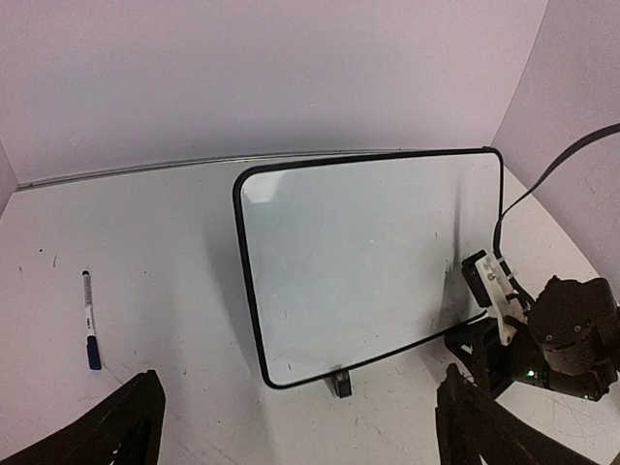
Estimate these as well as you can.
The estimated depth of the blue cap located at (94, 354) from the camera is 30.2 cm.
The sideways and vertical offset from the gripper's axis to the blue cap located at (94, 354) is 23.5 cm to the left and 17.2 cm down.
